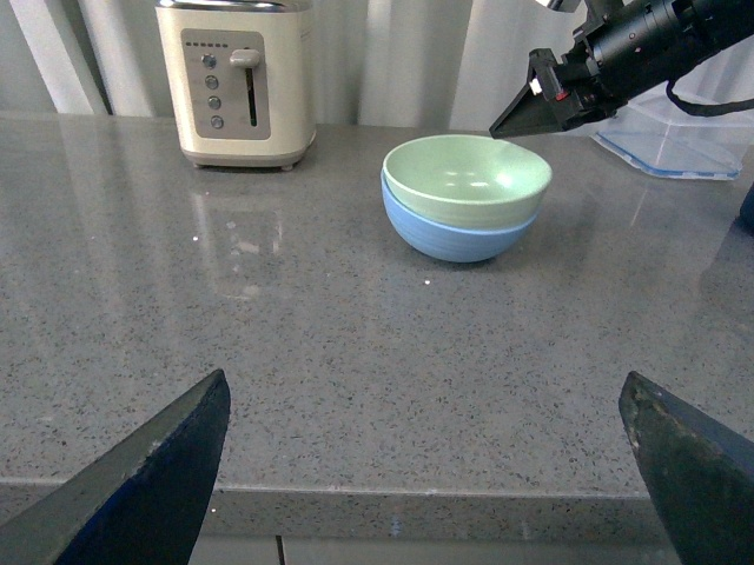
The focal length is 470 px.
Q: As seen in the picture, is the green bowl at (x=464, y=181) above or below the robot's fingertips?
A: above
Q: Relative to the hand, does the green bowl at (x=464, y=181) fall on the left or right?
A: right
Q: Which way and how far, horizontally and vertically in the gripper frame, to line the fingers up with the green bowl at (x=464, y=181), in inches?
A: right 3.0, down 2.7
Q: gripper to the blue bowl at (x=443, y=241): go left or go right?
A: right
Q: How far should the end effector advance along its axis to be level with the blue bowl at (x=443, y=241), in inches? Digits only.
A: 10.4
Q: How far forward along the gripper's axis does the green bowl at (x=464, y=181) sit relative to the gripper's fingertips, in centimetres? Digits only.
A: 36.9
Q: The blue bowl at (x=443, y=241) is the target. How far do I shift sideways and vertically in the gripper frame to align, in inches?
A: right 1.7, down 3.3
